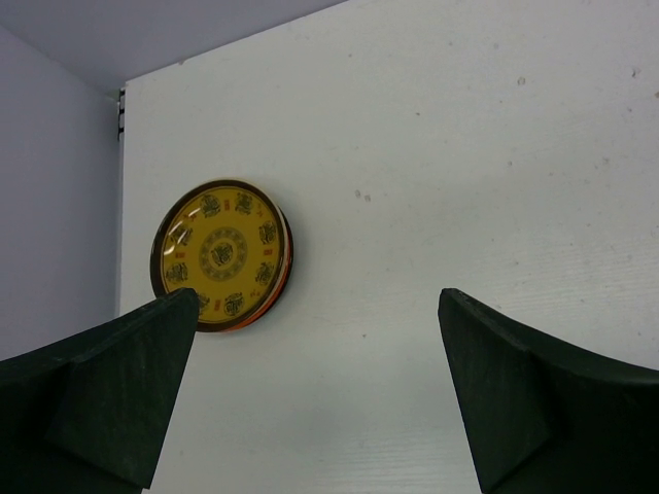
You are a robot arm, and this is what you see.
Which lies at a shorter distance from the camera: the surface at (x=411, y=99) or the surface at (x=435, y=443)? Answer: the surface at (x=435, y=443)
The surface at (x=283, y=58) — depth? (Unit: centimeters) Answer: approx. 46.2 cm
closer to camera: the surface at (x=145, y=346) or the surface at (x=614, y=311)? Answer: the surface at (x=145, y=346)
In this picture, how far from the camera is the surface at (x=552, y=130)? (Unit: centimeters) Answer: approx. 35.2 cm
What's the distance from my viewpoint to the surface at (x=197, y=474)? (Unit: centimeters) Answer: approx. 39.1 cm
